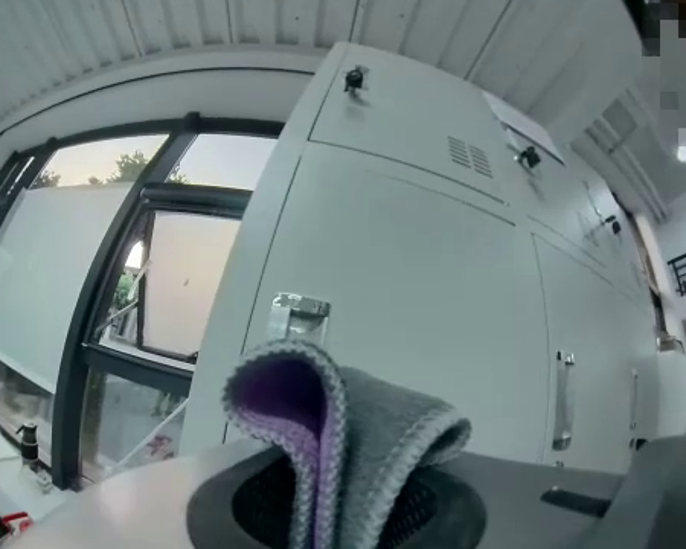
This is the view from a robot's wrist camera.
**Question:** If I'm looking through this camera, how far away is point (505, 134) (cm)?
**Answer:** I'd estimate 37.4 cm.

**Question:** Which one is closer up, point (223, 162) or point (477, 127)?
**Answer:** It's point (477, 127).

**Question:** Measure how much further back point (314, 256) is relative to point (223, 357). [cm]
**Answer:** Just about 4.5 cm.

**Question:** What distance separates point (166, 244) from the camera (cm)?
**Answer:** The camera is 100.9 cm from point (166, 244).

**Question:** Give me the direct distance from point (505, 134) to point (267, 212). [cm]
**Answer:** It comes to 46.9 cm.

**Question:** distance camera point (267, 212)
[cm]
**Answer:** Close to 19.1 cm.

